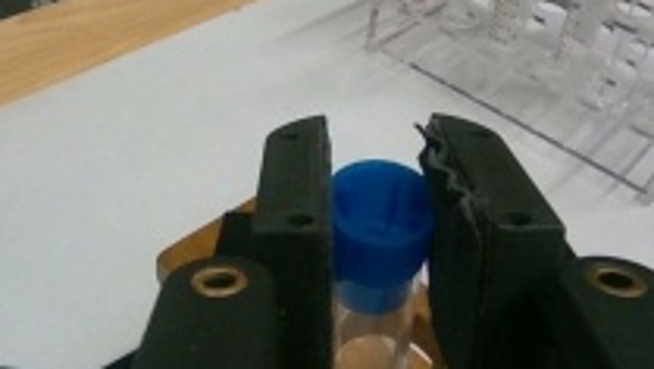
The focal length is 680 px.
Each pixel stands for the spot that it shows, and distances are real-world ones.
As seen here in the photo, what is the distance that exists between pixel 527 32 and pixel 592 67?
0.031m

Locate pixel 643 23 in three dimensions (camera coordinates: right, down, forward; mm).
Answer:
(119, -61, 256)

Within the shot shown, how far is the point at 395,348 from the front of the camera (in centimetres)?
10.9

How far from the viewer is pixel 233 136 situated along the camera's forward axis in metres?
0.292

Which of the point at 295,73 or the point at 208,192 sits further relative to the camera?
the point at 295,73

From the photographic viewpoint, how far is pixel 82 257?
23.7 cm

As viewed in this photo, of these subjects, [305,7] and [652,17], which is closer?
[652,17]

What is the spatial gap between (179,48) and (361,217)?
0.268m

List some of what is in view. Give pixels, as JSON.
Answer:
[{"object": "blue-capped tube", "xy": [377, 248]}]

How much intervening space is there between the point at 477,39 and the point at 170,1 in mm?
193

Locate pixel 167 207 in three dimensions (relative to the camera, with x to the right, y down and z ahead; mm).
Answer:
(-61, 9, 258)

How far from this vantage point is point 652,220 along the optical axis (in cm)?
28.0

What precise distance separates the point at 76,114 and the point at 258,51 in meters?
0.096

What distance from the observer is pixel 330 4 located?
14.97 inches

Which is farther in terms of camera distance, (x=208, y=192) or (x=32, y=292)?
(x=208, y=192)

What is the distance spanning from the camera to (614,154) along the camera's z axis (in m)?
0.300

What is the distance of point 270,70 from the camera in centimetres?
33.0

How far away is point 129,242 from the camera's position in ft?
0.801
